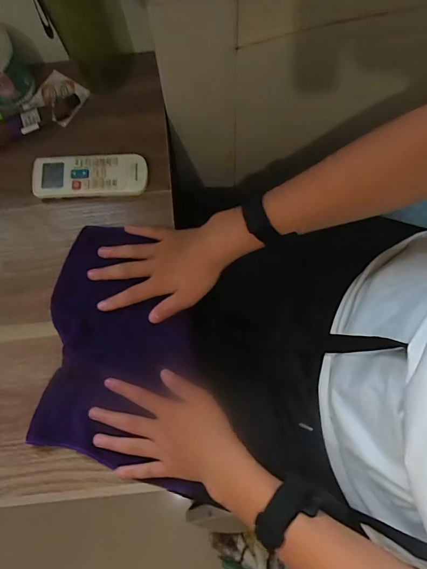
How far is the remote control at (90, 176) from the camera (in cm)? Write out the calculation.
Edge pixels: (31, 178), (148, 174)
Actual span across the line of sight ≈ 15.8 cm
Span in pixels = √((148 - 31)² + (178 - 174)²) = 117 px
Focal length ≈ 370 px
Depth = focal length · actual span / span in pixels = 370 · 15.8 / 117 = 50.0 cm
